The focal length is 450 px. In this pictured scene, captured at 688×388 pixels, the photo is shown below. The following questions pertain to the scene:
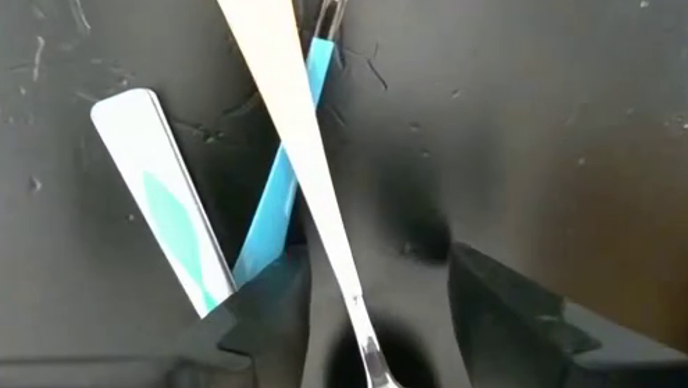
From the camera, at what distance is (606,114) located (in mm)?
112

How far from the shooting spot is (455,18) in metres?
0.10

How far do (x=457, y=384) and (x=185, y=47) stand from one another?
112mm

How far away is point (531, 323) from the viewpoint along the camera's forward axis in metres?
0.07

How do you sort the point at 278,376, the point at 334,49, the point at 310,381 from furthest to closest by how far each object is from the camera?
the point at 310,381 → the point at 334,49 → the point at 278,376

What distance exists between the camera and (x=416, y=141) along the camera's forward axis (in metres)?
0.11

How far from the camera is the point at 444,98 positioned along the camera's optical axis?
0.342 ft

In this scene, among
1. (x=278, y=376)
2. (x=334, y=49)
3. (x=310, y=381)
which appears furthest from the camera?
(x=310, y=381)

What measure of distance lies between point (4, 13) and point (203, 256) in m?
0.06

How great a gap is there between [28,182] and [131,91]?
3.1cm

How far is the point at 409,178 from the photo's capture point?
10.8 cm

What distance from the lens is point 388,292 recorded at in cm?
11.6

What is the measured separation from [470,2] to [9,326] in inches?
5.11

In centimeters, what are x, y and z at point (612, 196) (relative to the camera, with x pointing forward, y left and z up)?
(11.8, -6.9, -0.1)

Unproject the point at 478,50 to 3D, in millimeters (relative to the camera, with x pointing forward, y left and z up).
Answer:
(102, -30, 32)

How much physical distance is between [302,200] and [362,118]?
23 millimetres

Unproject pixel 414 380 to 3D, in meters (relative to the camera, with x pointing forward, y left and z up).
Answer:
(0.125, -0.020, -0.052)

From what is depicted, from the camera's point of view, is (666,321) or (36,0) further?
(666,321)

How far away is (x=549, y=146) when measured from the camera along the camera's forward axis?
112 millimetres

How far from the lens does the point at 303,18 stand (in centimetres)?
9.2

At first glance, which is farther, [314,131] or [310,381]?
[310,381]

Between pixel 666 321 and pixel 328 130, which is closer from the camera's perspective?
pixel 328 130
